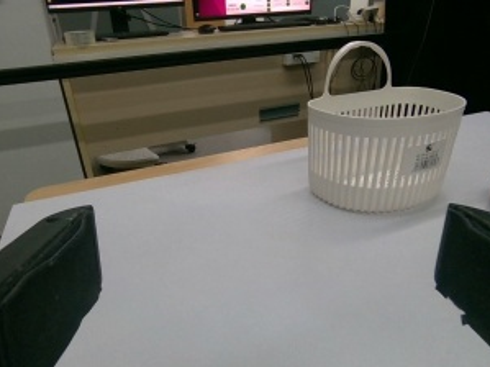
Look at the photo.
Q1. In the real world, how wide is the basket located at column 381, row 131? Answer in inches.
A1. 6.1 in.

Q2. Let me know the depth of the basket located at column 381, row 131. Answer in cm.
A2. 31.9 cm.

